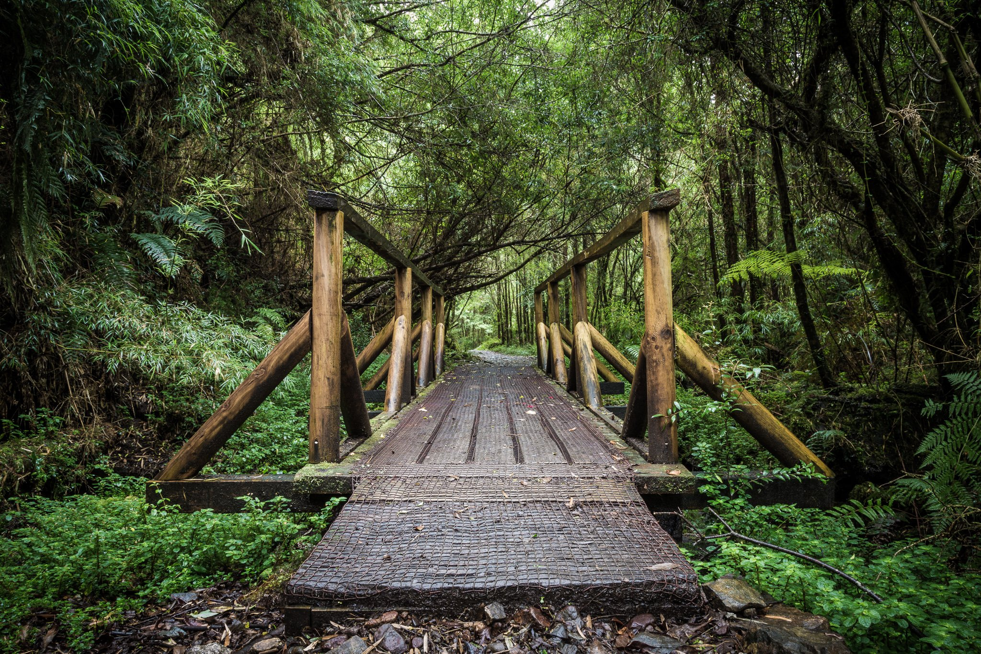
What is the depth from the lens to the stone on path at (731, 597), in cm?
158.4
